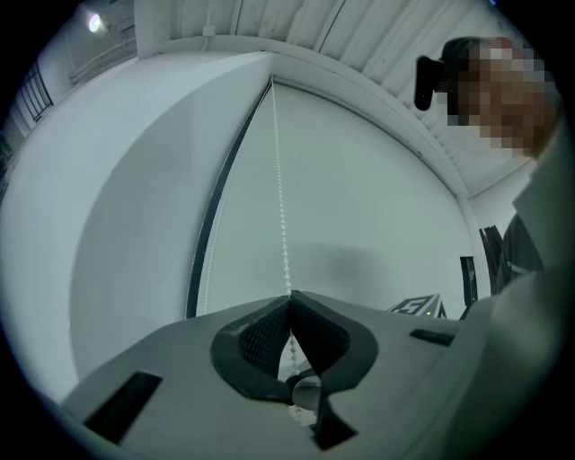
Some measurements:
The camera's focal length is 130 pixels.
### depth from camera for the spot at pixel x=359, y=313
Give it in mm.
62 mm.

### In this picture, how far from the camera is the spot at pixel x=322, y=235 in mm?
315 mm.

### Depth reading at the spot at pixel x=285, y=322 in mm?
90 mm.

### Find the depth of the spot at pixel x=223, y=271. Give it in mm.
225 mm.

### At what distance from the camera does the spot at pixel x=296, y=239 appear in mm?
292 mm.

